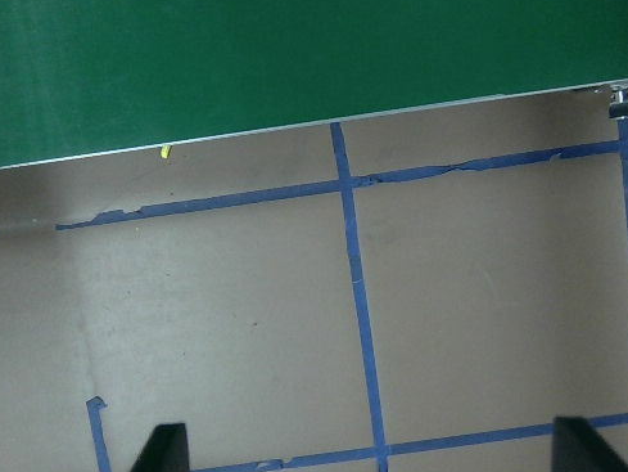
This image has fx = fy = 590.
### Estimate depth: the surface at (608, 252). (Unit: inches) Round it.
It's about 20 inches away.

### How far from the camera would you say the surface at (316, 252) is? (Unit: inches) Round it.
Close to 20 inches.

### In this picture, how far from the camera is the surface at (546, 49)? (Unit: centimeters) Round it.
Close to 41 centimeters.

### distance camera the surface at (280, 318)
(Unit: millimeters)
Maybe 520 millimeters.

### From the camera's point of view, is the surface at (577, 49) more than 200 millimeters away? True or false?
True.

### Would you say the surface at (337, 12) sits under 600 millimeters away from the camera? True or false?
True.

